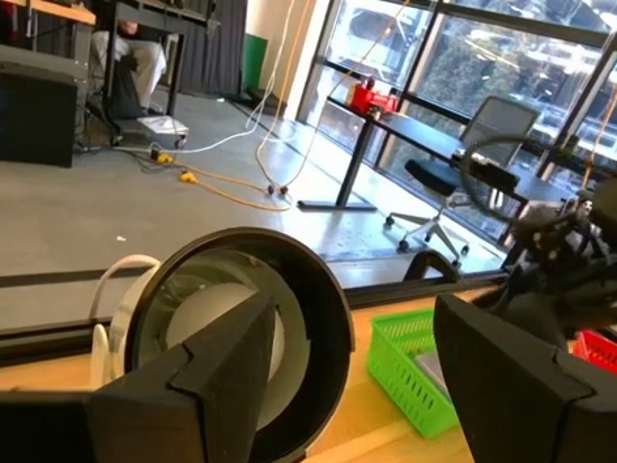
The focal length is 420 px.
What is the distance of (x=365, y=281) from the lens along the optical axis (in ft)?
7.676

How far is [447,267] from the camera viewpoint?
2.086ft

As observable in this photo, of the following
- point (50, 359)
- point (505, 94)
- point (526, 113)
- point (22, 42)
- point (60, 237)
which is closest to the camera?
point (50, 359)

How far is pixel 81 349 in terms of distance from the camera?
33.7 centimetres

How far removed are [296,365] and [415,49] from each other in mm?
4246

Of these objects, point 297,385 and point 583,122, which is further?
point 583,122

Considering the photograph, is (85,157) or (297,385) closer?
(297,385)

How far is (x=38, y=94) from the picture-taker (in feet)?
7.234

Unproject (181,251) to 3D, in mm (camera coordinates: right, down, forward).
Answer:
(-53, 9, 177)

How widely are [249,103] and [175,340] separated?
522.8 cm

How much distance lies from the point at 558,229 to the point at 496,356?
306mm

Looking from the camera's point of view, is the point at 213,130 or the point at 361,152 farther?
the point at 213,130

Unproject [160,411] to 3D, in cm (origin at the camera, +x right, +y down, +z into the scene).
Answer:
(-1.7, 2.0, 4.7)

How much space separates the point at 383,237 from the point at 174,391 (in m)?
2.952

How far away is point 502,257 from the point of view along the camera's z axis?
329.5 cm

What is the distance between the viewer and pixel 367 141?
9.563 ft

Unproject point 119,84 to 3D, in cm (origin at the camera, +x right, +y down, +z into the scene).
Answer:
(-136.6, -106.3, 307.2)

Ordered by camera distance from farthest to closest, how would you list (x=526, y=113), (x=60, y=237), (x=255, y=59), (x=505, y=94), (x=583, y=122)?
(x=255, y=59)
(x=505, y=94)
(x=583, y=122)
(x=526, y=113)
(x=60, y=237)

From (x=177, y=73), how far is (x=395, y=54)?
6.847 ft

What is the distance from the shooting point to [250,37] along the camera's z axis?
5.032 meters

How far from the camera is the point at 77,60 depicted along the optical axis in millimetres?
2469

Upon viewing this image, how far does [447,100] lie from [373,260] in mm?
1960

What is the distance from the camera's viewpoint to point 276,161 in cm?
368.0
